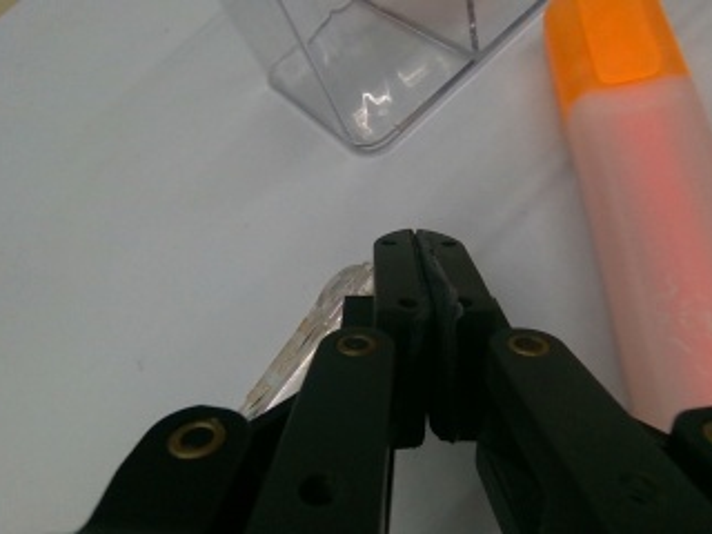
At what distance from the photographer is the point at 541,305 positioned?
0.104 meters

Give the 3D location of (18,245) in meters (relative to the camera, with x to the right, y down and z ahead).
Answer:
(-0.117, -0.007, 0.172)

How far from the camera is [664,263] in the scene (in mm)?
85

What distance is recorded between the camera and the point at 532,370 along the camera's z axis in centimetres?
6.5

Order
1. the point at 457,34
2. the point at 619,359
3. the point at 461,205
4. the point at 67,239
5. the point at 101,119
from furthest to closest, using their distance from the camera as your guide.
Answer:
1. the point at 101,119
2. the point at 67,239
3. the point at 457,34
4. the point at 461,205
5. the point at 619,359

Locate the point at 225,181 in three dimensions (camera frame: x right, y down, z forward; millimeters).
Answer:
(-40, -27, 152)

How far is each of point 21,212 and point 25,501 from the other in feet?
0.336

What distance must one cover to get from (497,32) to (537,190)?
0.054m

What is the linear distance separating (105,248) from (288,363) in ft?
0.289

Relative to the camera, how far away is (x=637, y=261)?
0.087 m

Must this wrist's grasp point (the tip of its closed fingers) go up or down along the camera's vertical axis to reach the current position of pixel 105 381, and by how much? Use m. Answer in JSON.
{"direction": "down", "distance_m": 0.024}

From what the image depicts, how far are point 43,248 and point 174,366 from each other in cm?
7.6

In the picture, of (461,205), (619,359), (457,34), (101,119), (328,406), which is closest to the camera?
(328,406)

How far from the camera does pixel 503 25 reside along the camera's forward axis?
138 millimetres

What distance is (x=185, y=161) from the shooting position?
0.532ft

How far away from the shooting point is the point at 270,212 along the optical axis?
14.1 cm

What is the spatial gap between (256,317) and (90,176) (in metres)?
0.095

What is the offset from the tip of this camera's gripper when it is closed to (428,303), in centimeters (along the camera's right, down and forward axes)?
(-0.3, -0.1, -3.2)

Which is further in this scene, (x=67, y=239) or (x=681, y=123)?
(x=67, y=239)

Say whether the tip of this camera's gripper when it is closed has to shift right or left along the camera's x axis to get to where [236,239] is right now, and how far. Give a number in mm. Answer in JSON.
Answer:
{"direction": "left", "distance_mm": 50}

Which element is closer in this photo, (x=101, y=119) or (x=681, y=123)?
(x=681, y=123)

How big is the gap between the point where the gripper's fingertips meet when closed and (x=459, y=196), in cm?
2.9

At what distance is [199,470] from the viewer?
5.5 centimetres

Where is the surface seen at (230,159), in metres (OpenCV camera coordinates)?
(-0.040, -0.034, 0.156)

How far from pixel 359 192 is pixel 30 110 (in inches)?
6.39

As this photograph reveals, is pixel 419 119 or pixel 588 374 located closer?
pixel 588 374

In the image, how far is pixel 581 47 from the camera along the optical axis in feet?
0.358
